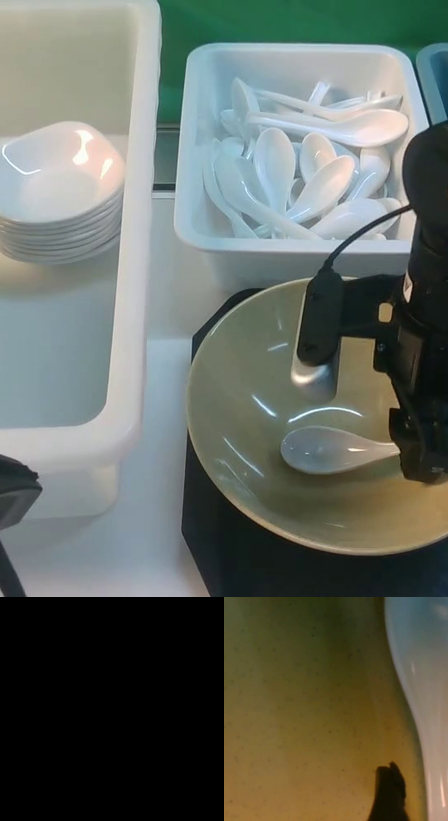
* **range to the spoon handle @ (438, 784):** 14.5 cm
* **the point at (432, 692) distance from lens:** 13.5 cm
* **the point at (443, 761) distance from lens:** 14.4 cm
